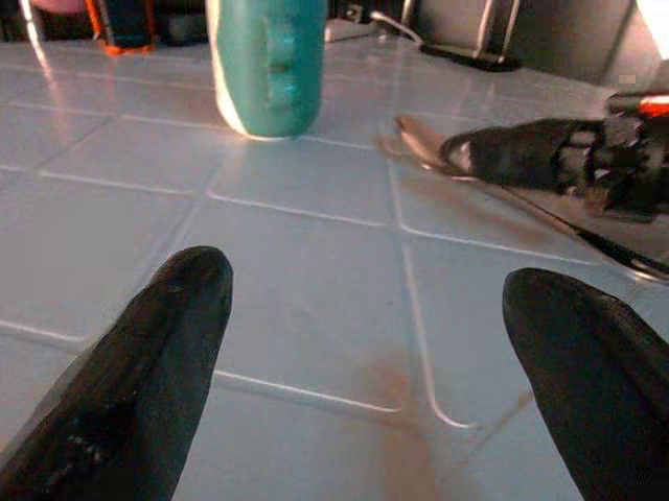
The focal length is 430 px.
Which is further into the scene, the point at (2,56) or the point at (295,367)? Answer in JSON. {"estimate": "point at (2,56)"}
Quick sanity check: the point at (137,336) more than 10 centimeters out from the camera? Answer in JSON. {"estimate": false}
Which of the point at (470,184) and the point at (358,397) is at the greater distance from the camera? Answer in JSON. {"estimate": "point at (470,184)"}
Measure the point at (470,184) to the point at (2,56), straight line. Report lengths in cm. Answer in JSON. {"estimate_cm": 52.3}
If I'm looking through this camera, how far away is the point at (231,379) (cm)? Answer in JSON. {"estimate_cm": 13.6}
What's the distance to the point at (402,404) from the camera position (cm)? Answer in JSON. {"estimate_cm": 13.3}
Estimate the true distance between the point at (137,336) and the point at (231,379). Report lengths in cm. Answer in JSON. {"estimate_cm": 7.6}
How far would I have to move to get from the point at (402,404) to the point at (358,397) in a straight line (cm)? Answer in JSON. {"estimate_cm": 1.4}
